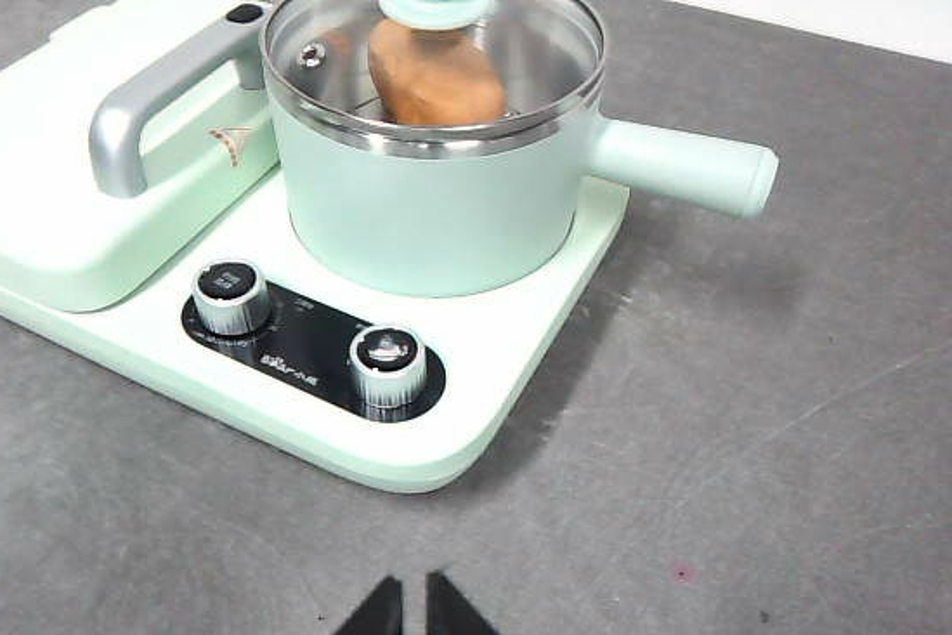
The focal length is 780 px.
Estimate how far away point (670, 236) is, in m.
0.492
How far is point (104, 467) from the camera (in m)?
0.387
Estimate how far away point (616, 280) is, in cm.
46.9
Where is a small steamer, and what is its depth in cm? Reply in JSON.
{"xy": [434, 202], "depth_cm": 33.8}
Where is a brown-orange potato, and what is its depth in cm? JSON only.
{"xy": [437, 78], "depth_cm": 35.8}
